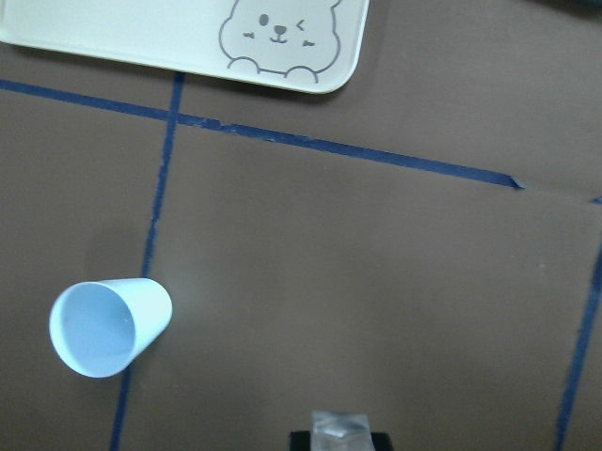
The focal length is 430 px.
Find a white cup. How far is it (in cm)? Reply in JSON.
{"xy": [105, 321], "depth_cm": 40.7}
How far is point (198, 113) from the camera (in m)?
0.410
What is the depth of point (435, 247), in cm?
38.0
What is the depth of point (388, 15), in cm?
37.8
